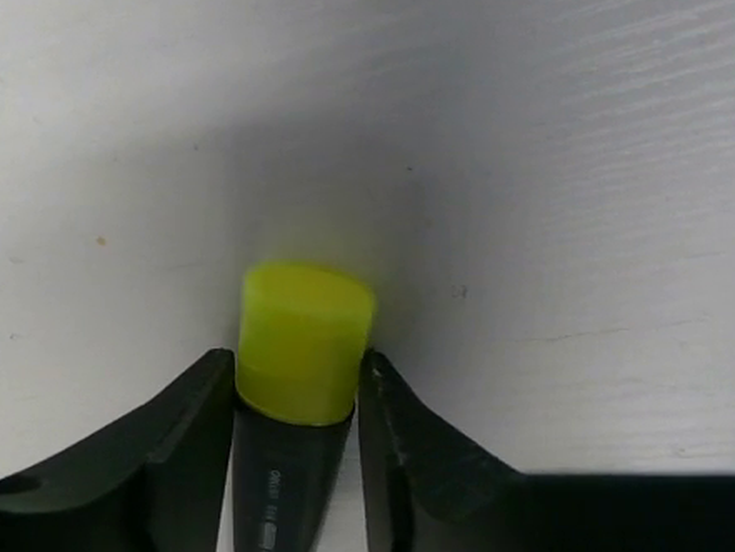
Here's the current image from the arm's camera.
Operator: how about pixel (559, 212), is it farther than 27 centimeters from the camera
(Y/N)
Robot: N
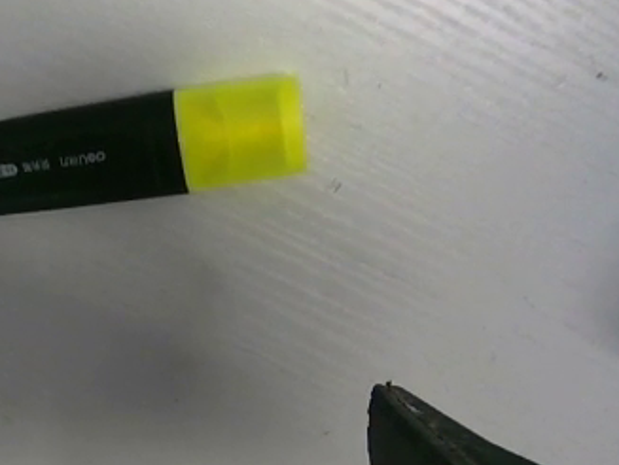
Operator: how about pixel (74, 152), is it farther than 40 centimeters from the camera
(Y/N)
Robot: N
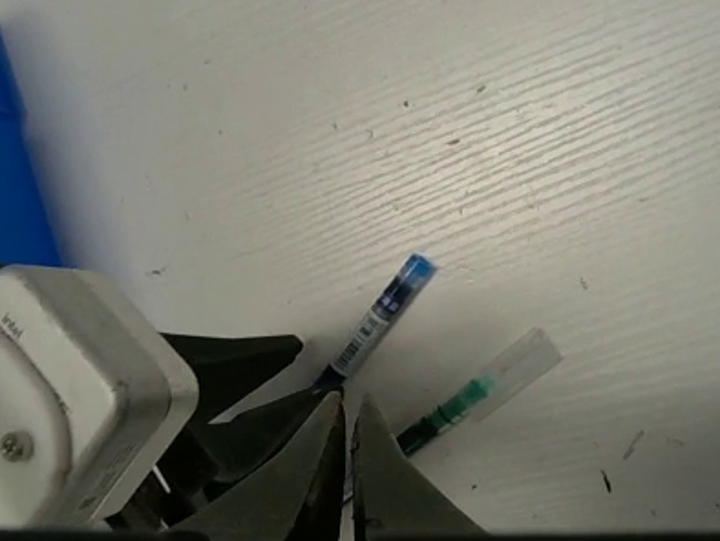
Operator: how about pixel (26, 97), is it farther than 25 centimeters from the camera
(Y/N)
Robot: Y
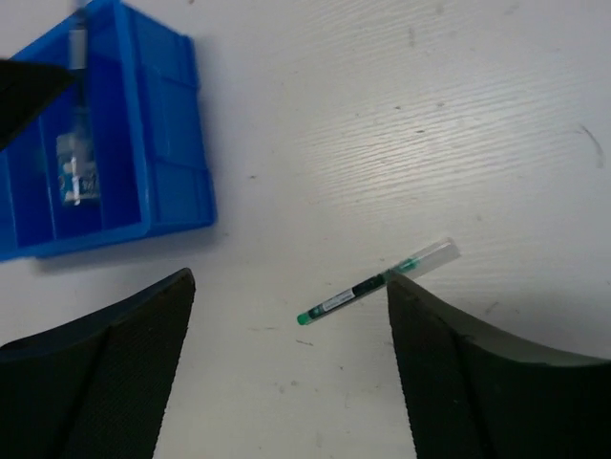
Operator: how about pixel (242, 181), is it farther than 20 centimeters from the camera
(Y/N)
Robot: Y
